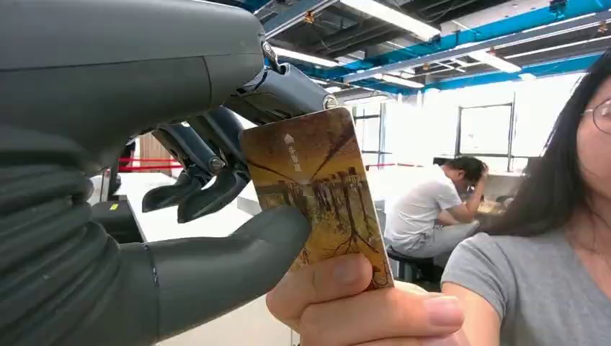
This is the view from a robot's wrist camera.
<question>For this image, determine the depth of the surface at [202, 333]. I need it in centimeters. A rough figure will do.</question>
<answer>39 cm</answer>
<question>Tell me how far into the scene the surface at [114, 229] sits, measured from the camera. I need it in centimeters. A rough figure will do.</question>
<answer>68 cm</answer>
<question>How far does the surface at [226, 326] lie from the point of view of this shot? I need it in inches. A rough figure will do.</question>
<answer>16 in</answer>
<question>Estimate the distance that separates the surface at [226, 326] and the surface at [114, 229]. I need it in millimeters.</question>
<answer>431 mm</answer>
